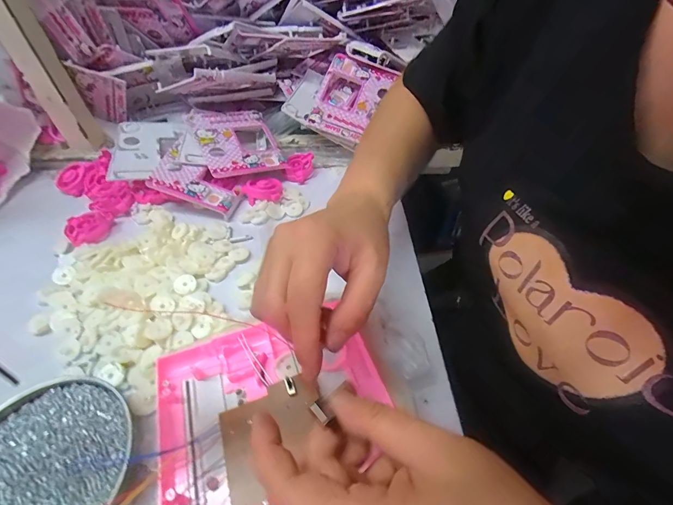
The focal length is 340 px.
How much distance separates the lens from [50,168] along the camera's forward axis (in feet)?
1.749

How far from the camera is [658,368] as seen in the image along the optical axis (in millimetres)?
162

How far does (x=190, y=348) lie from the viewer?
28.0 cm

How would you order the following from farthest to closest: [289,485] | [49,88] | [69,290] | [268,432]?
1. [49,88]
2. [69,290]
3. [268,432]
4. [289,485]

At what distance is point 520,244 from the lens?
20.8 centimetres

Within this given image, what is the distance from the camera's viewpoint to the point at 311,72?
564mm

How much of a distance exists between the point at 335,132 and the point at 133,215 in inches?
11.74

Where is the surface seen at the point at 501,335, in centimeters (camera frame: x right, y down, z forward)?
(16.0, 8.0, 32.9)

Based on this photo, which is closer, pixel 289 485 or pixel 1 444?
pixel 289 485

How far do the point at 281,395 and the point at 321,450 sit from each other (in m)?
0.091

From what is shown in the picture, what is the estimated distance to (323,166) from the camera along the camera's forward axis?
0.518m

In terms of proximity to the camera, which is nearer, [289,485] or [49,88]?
[289,485]

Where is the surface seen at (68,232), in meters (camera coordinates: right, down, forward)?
(-0.334, -0.025, 0.423)

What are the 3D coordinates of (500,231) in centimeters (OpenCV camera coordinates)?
(10.7, -1.4, 22.2)

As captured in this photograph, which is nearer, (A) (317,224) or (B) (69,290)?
(A) (317,224)

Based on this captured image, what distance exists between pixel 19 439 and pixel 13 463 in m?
0.016

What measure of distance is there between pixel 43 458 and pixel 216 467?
144 millimetres

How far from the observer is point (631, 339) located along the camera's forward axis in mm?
169

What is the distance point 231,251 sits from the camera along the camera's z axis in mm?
403

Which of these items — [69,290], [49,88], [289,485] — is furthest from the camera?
[49,88]

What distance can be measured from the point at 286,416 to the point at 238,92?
1.720 ft

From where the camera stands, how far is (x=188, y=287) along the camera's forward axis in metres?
0.362

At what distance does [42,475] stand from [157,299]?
0.157 meters
